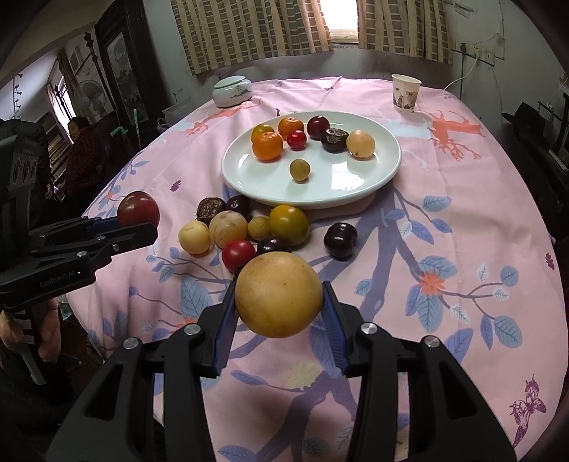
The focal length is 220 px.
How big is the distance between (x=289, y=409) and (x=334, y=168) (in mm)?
277

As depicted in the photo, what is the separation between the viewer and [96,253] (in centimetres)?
10.2

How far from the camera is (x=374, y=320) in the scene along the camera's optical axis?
0.518 ft

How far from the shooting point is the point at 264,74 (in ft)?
3.550

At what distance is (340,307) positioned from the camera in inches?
3.71

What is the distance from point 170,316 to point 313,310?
0.511ft

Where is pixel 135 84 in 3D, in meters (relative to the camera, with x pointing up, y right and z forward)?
(1.125, -1.112, 1.088)

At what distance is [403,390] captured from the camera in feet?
0.365

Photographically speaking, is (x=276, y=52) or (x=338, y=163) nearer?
(x=338, y=163)

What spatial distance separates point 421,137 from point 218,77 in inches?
55.32

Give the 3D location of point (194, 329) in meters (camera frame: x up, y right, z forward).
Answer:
(-0.038, -0.034, 0.075)

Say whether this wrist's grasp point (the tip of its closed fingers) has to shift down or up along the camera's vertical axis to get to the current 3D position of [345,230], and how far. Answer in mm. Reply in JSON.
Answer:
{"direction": "up", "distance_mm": 38}

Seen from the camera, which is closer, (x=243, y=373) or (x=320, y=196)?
(x=243, y=373)

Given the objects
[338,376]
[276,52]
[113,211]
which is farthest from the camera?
[276,52]

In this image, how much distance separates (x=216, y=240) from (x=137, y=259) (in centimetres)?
13.5

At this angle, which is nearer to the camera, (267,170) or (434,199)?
(434,199)

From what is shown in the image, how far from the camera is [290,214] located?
0.204m

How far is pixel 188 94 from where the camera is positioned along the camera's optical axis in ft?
4.350

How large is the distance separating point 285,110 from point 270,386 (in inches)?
20.78

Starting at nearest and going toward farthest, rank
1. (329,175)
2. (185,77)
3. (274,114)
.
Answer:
1. (329,175)
2. (274,114)
3. (185,77)

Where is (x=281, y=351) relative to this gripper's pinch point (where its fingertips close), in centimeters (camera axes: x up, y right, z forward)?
(-5.8, -0.2, 2.6)

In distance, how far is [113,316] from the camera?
0.594 ft

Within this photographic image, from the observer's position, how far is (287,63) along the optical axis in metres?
0.982

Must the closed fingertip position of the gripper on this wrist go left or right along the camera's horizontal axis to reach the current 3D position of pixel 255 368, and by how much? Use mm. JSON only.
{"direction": "left", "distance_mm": 22}

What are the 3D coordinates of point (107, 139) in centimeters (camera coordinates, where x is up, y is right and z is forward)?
(82.7, -155.1, 135.7)

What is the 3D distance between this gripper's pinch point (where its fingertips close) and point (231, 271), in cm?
8.8

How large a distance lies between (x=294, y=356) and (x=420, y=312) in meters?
0.110
